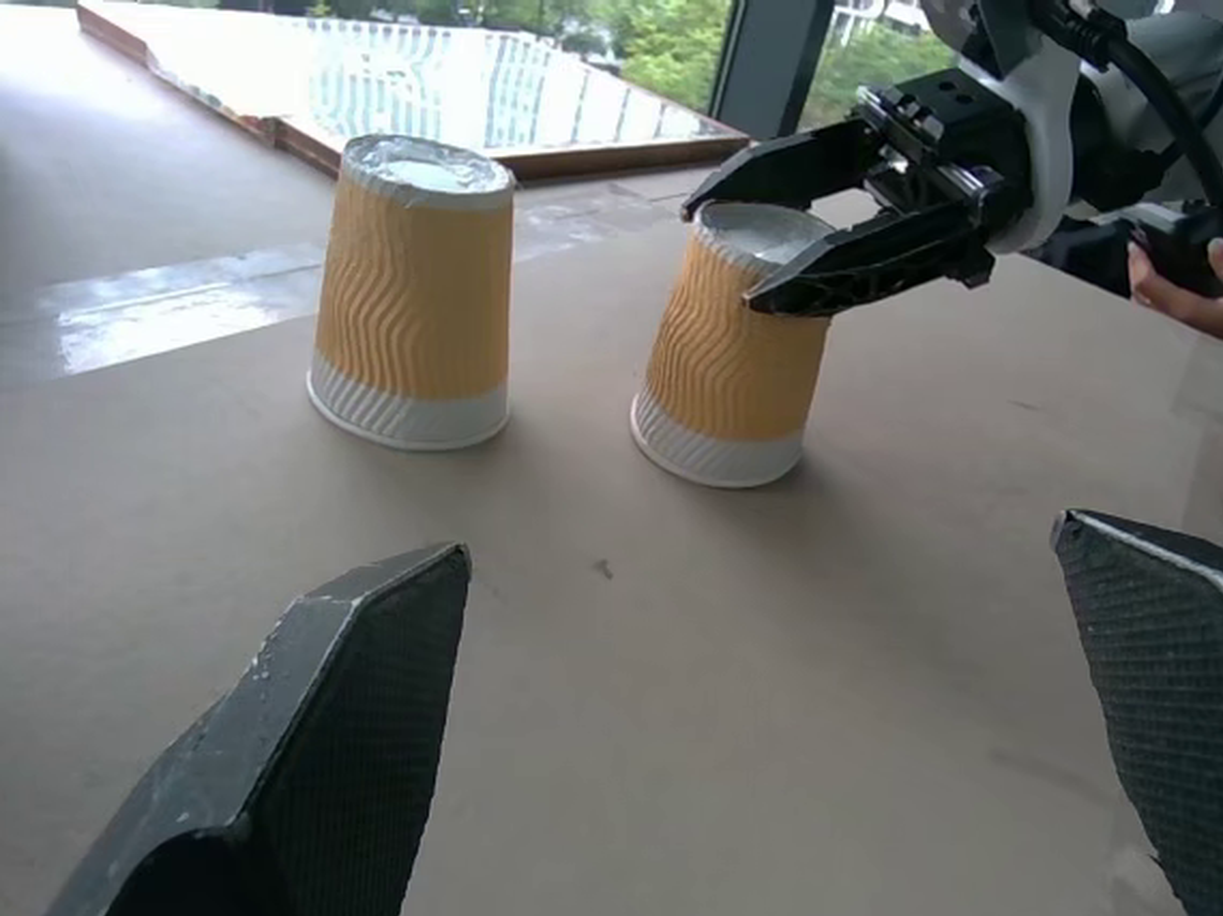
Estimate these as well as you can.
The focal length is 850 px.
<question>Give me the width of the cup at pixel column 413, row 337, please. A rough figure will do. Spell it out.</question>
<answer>Six centimetres</answer>
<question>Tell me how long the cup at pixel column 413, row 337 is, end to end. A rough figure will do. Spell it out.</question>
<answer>Ten centimetres</answer>
